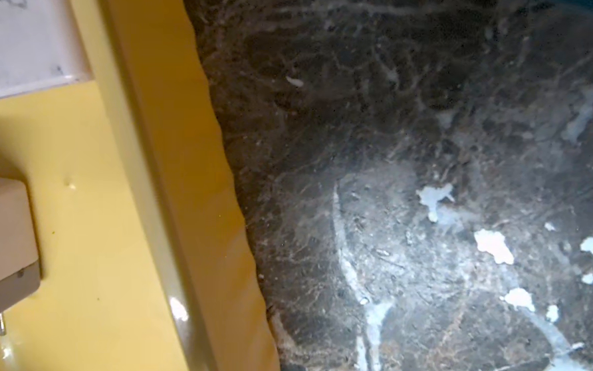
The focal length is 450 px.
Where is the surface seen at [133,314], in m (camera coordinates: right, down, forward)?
(-0.067, 0.049, 0.187)

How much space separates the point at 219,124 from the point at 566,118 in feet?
0.355

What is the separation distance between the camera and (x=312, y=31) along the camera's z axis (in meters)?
0.142

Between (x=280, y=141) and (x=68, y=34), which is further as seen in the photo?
(x=280, y=141)

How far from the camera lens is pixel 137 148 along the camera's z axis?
9.2 centimetres

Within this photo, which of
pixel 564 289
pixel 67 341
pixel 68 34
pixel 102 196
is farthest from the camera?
pixel 67 341

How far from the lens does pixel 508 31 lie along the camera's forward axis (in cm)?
12.8

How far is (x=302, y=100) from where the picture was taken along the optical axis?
149 mm

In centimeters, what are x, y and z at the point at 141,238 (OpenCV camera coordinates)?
(-6.0, 1.9, 17.5)

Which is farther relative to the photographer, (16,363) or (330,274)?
(16,363)

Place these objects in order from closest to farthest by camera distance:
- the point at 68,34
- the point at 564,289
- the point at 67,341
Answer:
the point at 68,34, the point at 564,289, the point at 67,341

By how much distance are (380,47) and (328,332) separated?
10.0 centimetres

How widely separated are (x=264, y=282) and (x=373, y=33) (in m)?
0.094

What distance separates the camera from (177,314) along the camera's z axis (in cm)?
10.0

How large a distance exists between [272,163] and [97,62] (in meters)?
0.078

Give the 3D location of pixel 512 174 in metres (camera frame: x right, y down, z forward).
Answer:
(0.068, -0.003, 0.139)

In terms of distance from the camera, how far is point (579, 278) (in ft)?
0.470

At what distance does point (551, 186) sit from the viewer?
0.137 m

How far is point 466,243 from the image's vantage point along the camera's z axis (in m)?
0.149

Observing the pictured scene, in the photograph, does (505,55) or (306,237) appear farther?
(306,237)

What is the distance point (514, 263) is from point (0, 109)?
0.194 m

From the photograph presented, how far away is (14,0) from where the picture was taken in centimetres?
12.3
